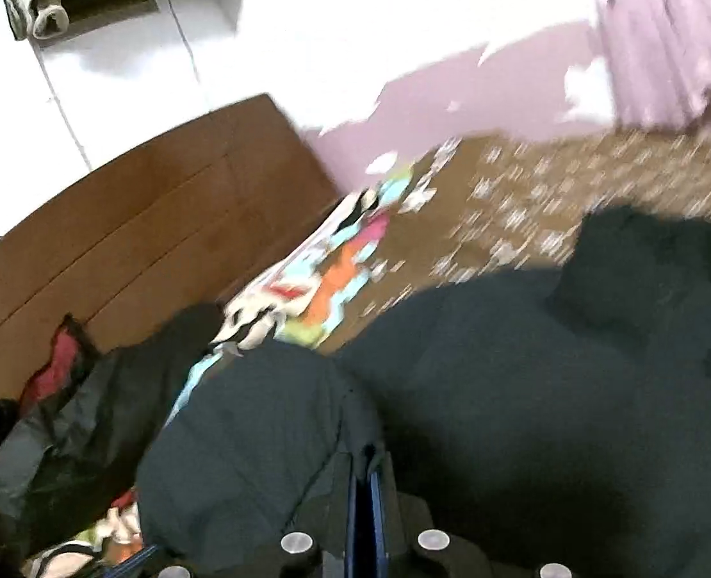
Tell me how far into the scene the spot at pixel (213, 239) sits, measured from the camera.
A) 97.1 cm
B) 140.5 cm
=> A
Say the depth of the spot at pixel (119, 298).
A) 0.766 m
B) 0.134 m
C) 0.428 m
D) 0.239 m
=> A
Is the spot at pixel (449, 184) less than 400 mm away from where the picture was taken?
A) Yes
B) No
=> B
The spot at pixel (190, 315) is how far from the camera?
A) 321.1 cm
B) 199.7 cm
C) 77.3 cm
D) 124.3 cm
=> C
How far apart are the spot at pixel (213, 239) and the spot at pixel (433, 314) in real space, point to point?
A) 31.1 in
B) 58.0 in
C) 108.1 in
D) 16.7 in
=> A
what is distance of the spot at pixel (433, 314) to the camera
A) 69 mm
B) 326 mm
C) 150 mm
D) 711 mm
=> B
